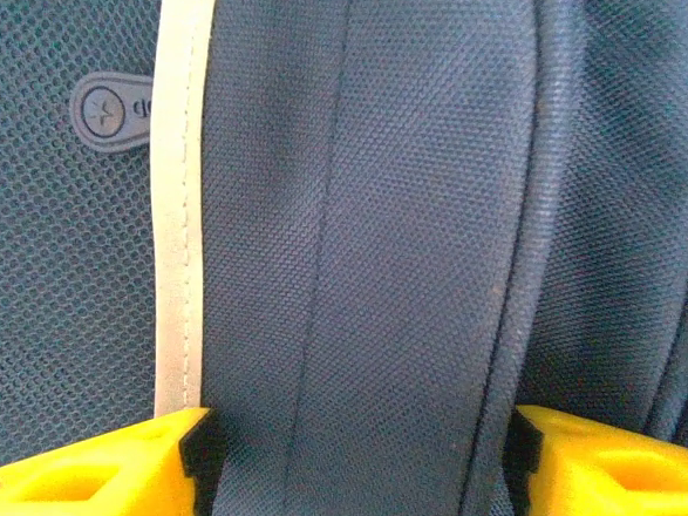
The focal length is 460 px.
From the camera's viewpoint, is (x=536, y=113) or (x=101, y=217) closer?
(x=536, y=113)

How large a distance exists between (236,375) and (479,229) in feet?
0.184

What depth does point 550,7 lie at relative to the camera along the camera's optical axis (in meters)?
0.066

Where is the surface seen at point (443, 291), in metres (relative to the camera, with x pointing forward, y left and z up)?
(0.075, -0.016, -0.005)

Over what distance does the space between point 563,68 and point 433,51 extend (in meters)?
0.019

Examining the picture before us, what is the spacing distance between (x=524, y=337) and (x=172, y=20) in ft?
0.274

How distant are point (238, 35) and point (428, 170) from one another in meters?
0.043

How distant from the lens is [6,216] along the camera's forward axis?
0.101m

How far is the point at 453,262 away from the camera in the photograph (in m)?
0.074

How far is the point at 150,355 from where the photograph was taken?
0.104m

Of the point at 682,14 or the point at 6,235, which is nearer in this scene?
the point at 682,14

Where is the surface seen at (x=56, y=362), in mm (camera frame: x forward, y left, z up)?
(107, 66, -24)

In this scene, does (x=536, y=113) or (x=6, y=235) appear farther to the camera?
(x=6, y=235)

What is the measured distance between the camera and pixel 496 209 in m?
0.069

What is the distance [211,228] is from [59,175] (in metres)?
0.038

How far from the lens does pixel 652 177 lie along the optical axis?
0.077m

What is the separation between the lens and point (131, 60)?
9.2 centimetres

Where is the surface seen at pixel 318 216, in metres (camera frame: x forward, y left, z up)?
(0.082, 0.005, 0.007)

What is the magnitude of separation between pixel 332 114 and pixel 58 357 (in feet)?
0.275

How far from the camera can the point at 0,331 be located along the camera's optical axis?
0.107m

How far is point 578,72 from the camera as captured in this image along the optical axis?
67mm
